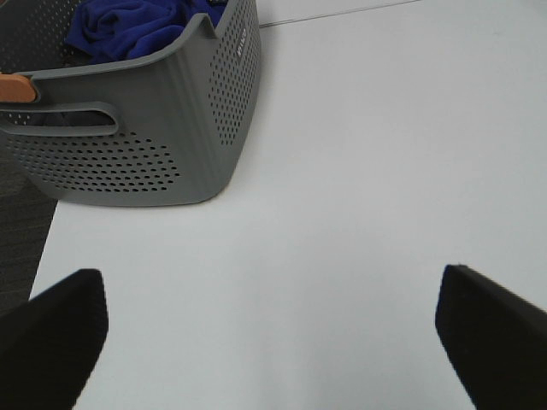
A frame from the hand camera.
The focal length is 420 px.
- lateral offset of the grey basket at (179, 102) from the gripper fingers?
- Taken left-right from the claw, the grey basket is located 7.4 cm to the left.
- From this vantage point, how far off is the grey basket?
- By my estimate, the grey basket is 35.9 cm from the camera.
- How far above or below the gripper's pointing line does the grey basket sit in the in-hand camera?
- In the end effector frame, the vertical misalignment between the approach axis and the grey basket is 1.1 cm up.
